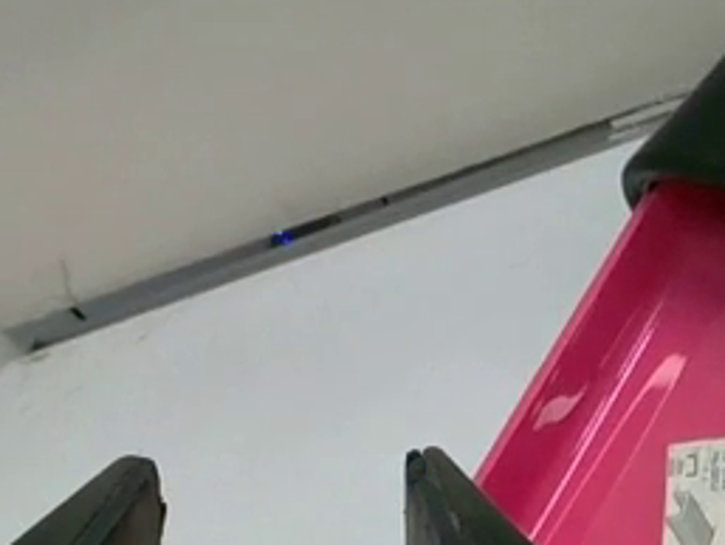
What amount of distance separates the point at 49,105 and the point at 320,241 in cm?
22.8

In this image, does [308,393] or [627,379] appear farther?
[308,393]

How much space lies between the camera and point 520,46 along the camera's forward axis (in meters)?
0.727

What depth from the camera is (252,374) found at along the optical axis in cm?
77.3

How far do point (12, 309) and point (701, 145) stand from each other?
0.790 meters

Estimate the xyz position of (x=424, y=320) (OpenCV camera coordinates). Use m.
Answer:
(0.038, 0.030, 0.700)

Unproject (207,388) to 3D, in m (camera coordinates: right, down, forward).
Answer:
(-0.112, 0.084, 0.797)

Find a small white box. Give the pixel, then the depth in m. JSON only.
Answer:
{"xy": [720, 526], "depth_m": 0.327}

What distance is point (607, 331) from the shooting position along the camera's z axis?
15.33 inches

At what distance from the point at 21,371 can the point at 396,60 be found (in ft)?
1.576

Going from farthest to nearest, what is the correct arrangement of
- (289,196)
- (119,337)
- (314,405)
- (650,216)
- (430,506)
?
(119,337), (289,196), (314,405), (650,216), (430,506)

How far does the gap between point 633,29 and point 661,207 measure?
1.140 ft

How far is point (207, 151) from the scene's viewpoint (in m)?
0.842

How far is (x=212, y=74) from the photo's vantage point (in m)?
0.791

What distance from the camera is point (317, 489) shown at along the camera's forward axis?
646 millimetres

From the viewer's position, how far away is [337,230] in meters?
0.855

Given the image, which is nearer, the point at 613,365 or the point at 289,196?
the point at 613,365

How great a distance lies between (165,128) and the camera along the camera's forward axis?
83.3cm
